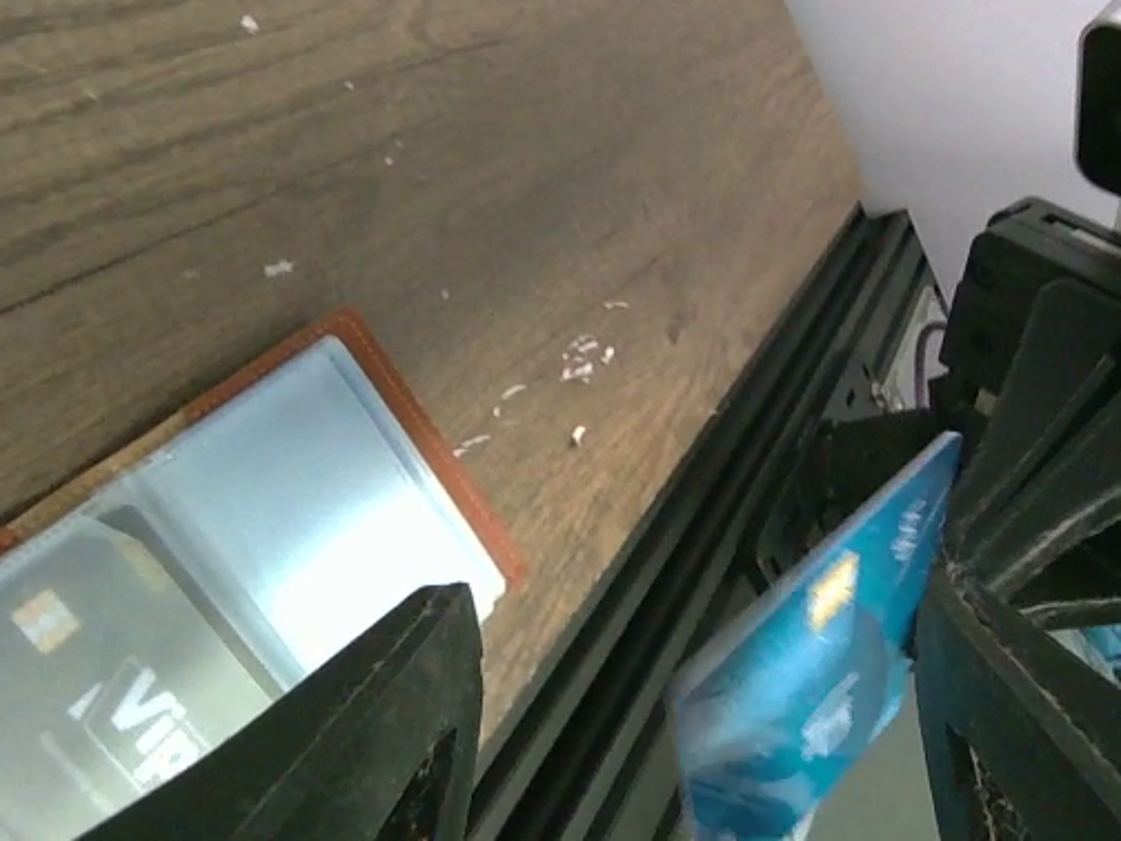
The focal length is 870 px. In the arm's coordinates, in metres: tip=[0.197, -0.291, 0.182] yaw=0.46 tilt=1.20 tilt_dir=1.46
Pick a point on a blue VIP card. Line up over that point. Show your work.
Blue VIP card: at (781, 701)
Where the gripper would land: (76, 688)
Offset right in the image ≈ 0.026 m
Offset up in the image ≈ -0.006 m
Image right, in the arm's axes = (cos(yaw), sin(yaw)) = (cos(0.46), sin(0.46)) = (0.896, 0.444)
Image up, in the arm's axes = (-sin(yaw), cos(yaw)) = (-0.444, 0.896)
Move = offset right * image right + offset up * image up = 0.026 * (0.896, 0.444) + (-0.006) * (-0.444, 0.896) = (0.026, 0.006) m
Target = tip + move = (0.197, -0.291) + (0.026, 0.006) = (0.223, -0.285) m
Distance to move = sqrt(0.026^2 + 0.006^2) = 0.027 m
Lined up before the move (within 0.02 m)? 0.027 >= 0.02, so no
